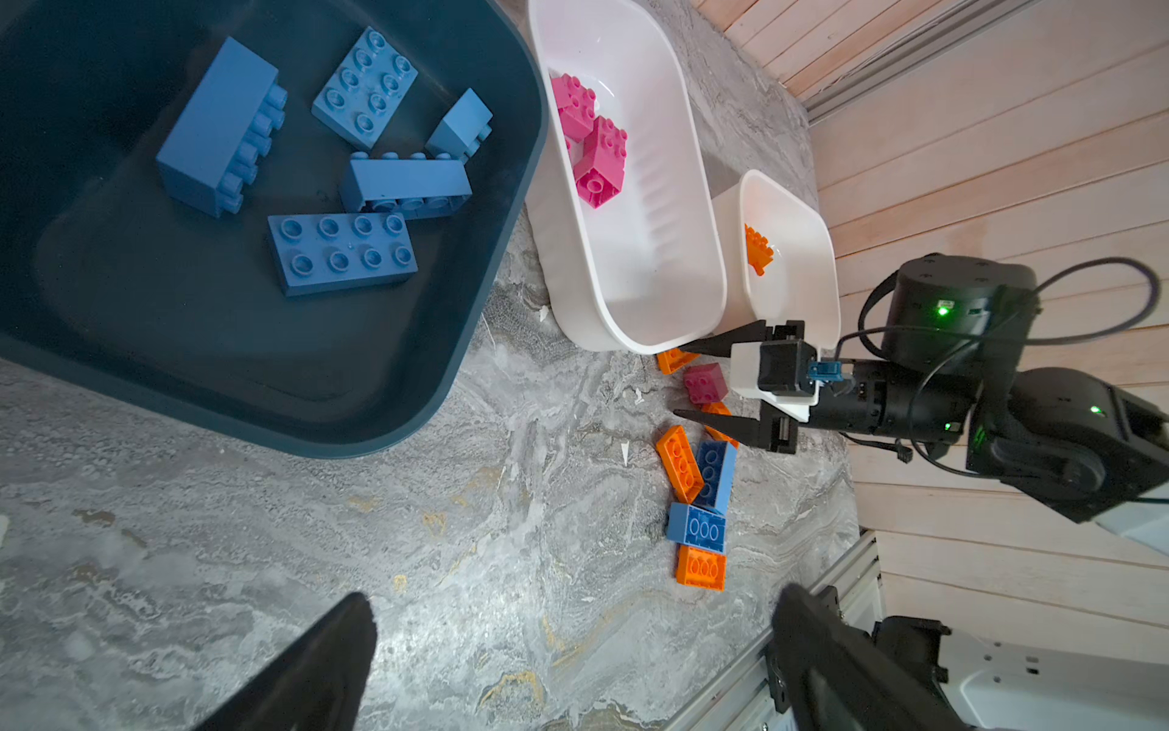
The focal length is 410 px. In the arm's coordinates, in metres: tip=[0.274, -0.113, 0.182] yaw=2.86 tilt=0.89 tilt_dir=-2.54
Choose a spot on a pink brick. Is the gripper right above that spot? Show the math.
Pink brick: pixel (598, 173)
Going straight down, the gripper lands at: (375, 525)
Gap right in the picture ~ 0.138 m
Gap up in the picture ~ 0.241 m
Picture right, in the arm's axes = (cos(yaw), sin(yaw)) = (cos(2.86), sin(2.86)) = (-0.961, 0.278)
Picture up, in the arm's axes = (-sin(yaw), cos(yaw)) = (-0.278, -0.961)
Move = gap right * picture right + gap up * picture up = 0.138 * (-0.961, 0.278) + 0.241 * (-0.278, -0.961) = (-0.200, -0.193) m
Target = tip + move = (0.274, -0.113) + (-0.200, -0.193) = (0.074, -0.306) m
Length of the move = sqrt((-0.200)**2 + (-0.193)**2) = 0.278 m
Lined up (within 0.02 m)? 0.278 >= 0.02, so no
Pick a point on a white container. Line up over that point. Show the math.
White container: pixel (631, 260)
Going straight down, the gripper lands at: (375, 525)
Gap right in the picture ~ 0.201 m
Gap up in the picture ~ 0.201 m
Picture right, in the arm's axes = (cos(yaw), sin(yaw)) = (cos(2.86), sin(2.86)) = (-0.961, 0.278)
Picture up, in the arm's axes = (-sin(yaw), cos(yaw)) = (-0.278, -0.961)
Move = gap right * picture right + gap up * picture up = 0.201 * (-0.961, 0.278) + 0.201 * (-0.278, -0.961) = (-0.249, -0.137) m
Target = tip + move = (0.274, -0.113) + (-0.249, -0.137) = (0.025, -0.250) m
Length of the move = sqrt((-0.249)**2 + (-0.137)**2) = 0.284 m
Lined up before the move (within 0.02 m)? 0.284 >= 0.02, so no
